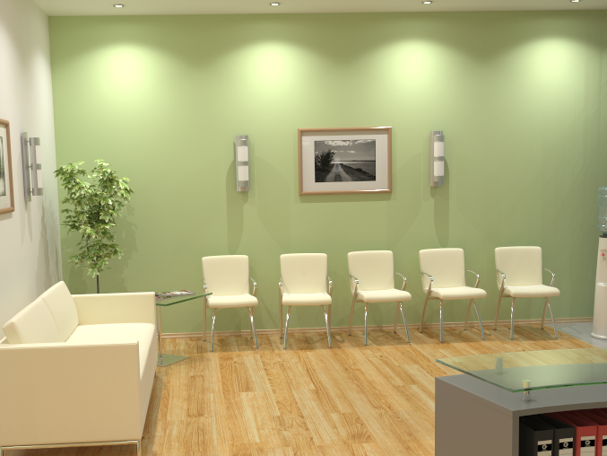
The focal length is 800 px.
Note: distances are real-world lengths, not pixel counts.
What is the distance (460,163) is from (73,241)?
4.18 meters

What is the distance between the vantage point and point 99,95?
8.13 metres

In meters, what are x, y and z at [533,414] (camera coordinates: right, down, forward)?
(0.64, 0.52, 2.23)

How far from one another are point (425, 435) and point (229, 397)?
1.66 meters

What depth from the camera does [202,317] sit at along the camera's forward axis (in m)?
8.42

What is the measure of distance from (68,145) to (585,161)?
5519 millimetres

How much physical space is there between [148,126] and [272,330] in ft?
8.28

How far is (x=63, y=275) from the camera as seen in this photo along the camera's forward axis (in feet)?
26.9

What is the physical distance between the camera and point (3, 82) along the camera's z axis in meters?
5.97

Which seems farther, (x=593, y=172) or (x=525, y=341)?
(x=593, y=172)

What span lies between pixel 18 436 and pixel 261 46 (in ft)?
16.4

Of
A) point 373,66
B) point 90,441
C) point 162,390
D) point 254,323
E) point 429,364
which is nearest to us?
point 90,441

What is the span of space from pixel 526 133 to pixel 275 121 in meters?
2.70

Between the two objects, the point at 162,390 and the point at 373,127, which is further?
the point at 373,127

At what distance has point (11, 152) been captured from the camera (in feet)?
20.1

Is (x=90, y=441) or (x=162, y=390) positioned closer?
(x=90, y=441)

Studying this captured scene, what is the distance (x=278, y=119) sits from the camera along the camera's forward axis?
8.39 metres

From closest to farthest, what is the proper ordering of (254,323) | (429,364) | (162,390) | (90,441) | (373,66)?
(90,441) < (162,390) < (429,364) < (254,323) < (373,66)

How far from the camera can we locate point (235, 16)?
27.1ft

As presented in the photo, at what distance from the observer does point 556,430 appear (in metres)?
2.31

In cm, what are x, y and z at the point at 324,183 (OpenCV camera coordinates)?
(21, -47, 850)

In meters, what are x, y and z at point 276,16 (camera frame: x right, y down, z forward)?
(-0.28, -2.17, 8.31)

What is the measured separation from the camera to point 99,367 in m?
4.68
